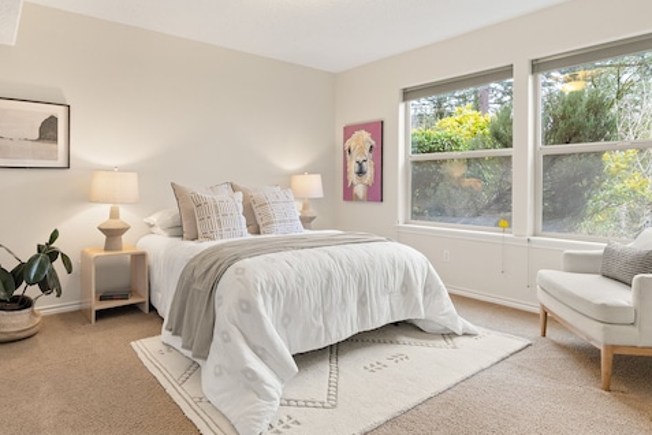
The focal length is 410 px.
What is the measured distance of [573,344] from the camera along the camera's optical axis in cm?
290

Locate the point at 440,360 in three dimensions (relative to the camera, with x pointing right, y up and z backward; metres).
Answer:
(0.67, -0.84, -2.56)

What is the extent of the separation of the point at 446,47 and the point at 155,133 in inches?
117

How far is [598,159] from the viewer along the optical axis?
3.42 m

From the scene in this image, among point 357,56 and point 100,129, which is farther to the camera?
point 357,56

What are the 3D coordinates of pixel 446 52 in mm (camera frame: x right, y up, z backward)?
(1194, 1657, -4124)

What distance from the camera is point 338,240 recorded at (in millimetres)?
2909

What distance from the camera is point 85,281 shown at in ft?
10.7

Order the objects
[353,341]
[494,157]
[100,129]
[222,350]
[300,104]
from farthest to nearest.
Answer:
1. [300,104]
2. [494,157]
3. [100,129]
4. [353,341]
5. [222,350]

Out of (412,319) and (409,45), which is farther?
(409,45)

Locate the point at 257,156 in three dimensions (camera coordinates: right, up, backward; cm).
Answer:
(-77, 68, -451)

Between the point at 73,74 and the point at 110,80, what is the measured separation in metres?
0.29

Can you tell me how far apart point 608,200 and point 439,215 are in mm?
1496

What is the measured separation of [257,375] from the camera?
190 cm

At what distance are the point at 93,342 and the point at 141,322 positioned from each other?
44 centimetres

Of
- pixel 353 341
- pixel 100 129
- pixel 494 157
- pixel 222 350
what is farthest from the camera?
pixel 494 157

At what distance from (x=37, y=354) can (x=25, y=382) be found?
15.1 inches

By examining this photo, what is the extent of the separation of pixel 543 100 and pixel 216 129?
10.0ft

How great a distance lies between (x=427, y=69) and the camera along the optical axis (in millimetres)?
4293

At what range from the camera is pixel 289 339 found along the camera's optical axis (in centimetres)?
228

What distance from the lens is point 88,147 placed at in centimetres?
335

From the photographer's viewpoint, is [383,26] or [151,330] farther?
[383,26]

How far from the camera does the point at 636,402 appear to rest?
216 cm
